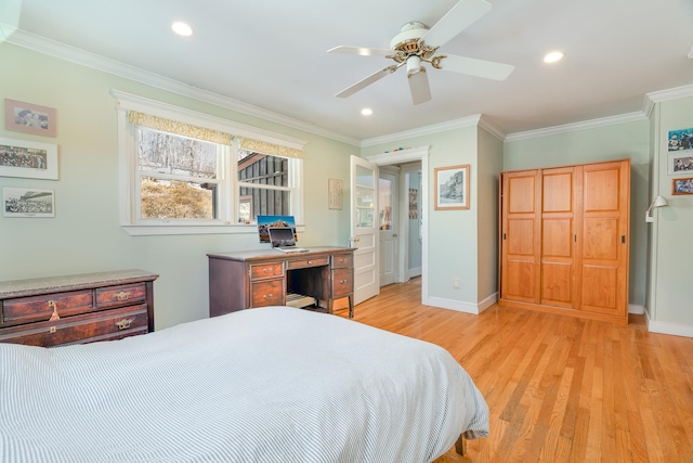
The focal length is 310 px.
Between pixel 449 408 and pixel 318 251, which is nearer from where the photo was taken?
pixel 449 408

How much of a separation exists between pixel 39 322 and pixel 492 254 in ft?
15.1

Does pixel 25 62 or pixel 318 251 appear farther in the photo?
pixel 318 251

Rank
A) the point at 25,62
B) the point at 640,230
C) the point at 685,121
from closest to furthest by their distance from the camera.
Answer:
the point at 25,62, the point at 685,121, the point at 640,230

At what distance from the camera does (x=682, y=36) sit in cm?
215

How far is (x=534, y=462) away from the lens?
1.51 m

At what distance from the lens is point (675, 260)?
3.08 m

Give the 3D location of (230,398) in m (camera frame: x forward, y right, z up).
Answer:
(0.88, -0.33, -0.47)

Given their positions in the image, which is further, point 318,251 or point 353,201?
point 353,201

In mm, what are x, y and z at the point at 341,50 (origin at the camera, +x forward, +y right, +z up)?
(1787, -28, 1044)

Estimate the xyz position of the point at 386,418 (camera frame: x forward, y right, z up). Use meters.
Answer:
(0.97, 0.12, -0.59)

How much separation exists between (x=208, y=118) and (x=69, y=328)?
6.86 ft

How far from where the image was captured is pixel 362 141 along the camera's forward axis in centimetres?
489

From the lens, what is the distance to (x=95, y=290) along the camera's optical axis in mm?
1944

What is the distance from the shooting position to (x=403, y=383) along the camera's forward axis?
1.08m

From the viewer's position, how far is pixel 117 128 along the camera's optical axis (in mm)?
2514

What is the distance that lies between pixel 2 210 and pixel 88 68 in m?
1.20

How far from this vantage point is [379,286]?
5.14m

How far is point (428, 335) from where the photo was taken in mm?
3164

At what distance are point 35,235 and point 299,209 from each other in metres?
2.41

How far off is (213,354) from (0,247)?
2005 millimetres

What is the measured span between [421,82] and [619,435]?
2393mm

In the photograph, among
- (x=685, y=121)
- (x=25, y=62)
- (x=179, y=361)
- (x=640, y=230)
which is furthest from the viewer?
(x=640, y=230)
